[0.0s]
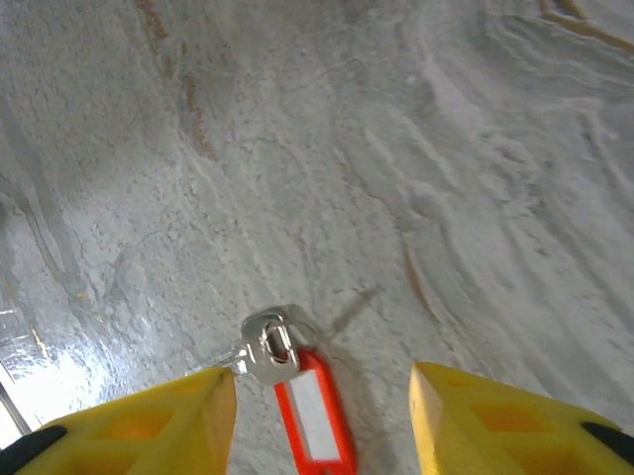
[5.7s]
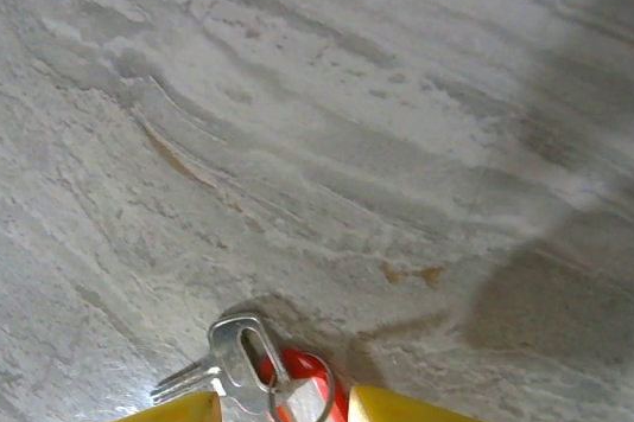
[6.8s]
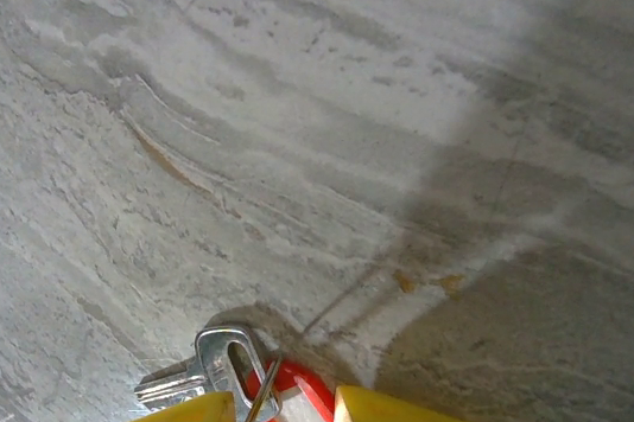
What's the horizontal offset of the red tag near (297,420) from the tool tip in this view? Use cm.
0.3 centimetres to the right
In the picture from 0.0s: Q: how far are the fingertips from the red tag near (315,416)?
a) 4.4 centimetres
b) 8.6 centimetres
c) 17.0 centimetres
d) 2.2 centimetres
a)
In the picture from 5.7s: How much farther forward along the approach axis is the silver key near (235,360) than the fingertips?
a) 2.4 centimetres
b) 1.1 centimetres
a)
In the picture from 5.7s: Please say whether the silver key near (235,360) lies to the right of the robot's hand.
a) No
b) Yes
a)
